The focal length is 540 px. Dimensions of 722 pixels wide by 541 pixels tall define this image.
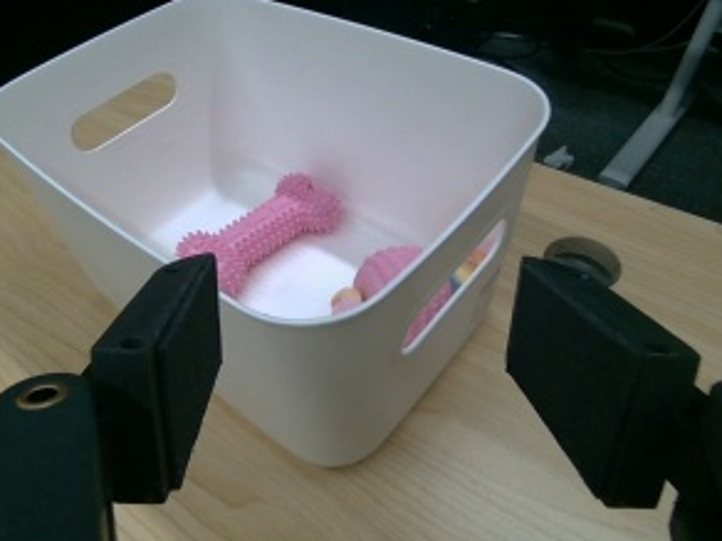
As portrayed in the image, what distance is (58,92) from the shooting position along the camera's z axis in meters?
0.304

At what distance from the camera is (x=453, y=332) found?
11.05 inches

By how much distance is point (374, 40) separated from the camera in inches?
11.90

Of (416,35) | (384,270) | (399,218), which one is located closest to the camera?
(384,270)

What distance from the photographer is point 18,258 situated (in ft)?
1.316

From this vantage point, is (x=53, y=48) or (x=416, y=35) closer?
(x=53, y=48)

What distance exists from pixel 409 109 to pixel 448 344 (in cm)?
13.7

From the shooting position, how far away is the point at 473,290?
0.884 ft

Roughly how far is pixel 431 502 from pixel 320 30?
0.273 meters

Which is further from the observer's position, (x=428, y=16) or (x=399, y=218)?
(x=428, y=16)

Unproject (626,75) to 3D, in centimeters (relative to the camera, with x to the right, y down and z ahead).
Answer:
(81.3, -60.0, 171.7)

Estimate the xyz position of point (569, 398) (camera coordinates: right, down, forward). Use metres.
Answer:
(0.033, 0.020, 0.088)

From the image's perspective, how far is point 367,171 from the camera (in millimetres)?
367

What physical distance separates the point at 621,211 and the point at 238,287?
28.5 centimetres

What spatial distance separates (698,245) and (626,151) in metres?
1.144

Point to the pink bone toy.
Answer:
(260, 233)

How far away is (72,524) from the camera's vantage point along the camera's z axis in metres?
0.047

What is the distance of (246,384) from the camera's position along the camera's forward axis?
0.239 metres

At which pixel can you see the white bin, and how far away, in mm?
(416, 129), 320 mm
